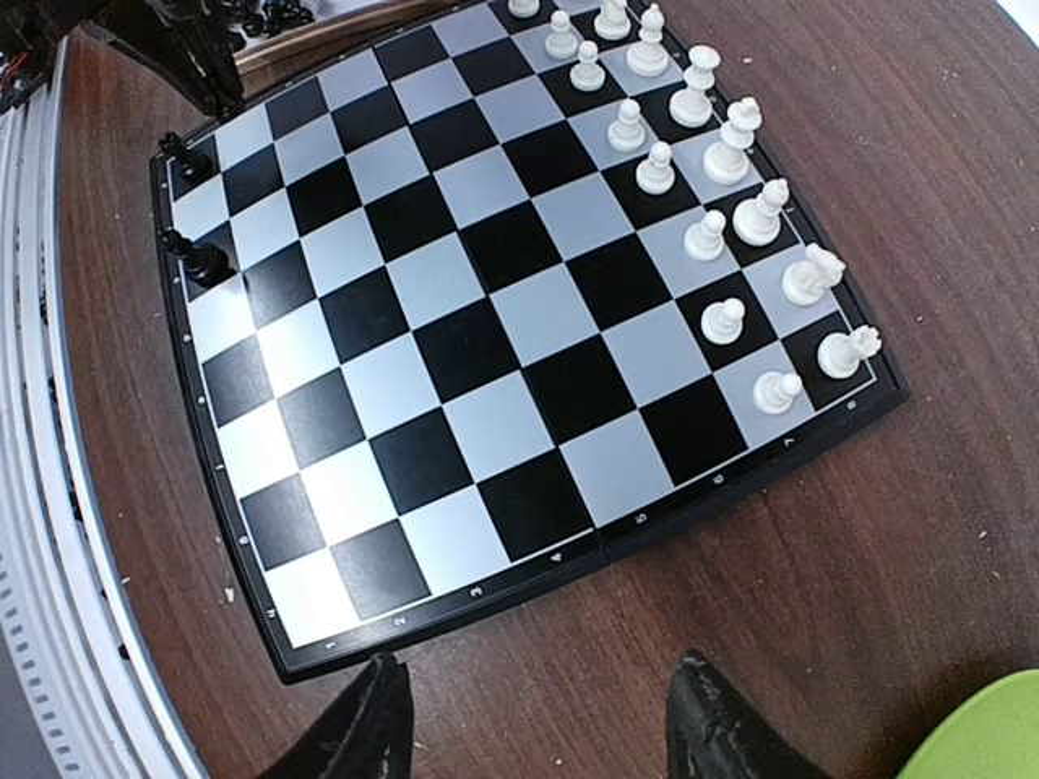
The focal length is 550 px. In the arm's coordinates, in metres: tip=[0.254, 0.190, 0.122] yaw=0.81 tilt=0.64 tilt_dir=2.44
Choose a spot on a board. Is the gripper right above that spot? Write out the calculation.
Board: pixel (460, 396)
Spot straight below the gripper: (549, 600)
Gap right in the image ≈ -0.031 m
Gap up in the image ≈ 0.075 m
Image right, in the arm's axes = (cos(yaw), sin(yaw)) = (cos(0.81), sin(0.81)) = (0.689, 0.724)
Image up, in the arm's axes = (-sin(yaw), cos(yaw)) = (-0.724, 0.689)
Move = gap right × image right + gap up × image up = -0.031 × (0.689, 0.724) + 0.075 × (-0.724, 0.689) = (-0.076, 0.029) m
New position = tip + move = (0.254, 0.190) + (-0.076, 0.029) = (0.178, 0.219) m
Distance to move = √((-0.076)² + 0.029²) = 0.081 m
Lined up (within 0.02 m)? 0.081 ≥ 0.02, so no
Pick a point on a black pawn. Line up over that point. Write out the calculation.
Black pawn: pixel (206, 266)
Spot straight below the gripper: (549, 600)
Gap right in the image ≈ -0.149 m
Gap up in the image ≈ 0.136 m
Image right, in the arm's axes = (cos(yaw), sin(yaw)) = (cos(0.81), sin(0.81)) = (0.689, 0.724)
Image up, in the arm's axes = (-sin(yaw), cos(yaw)) = (-0.724, 0.689)
Move = gap right × image right + gap up × image up = -0.149 × (0.689, 0.724) + 0.136 × (-0.724, 0.689) = (-0.201, -0.014) m
New position = tip + move = (0.254, 0.190) + (-0.201, -0.014) = (0.053, 0.176) m
Distance to move = √((-0.201)² + (-0.014)²) = 0.201 m
Lined up already (within 0.02 m)? 0.201 ≥ 0.02, so no
